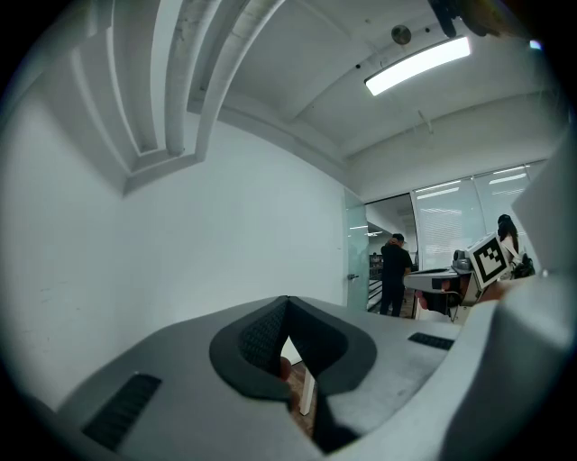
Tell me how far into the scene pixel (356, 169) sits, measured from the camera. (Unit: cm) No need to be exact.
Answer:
272 cm
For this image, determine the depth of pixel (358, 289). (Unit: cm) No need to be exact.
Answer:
209 cm
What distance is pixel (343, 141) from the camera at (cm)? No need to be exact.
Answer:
246 cm
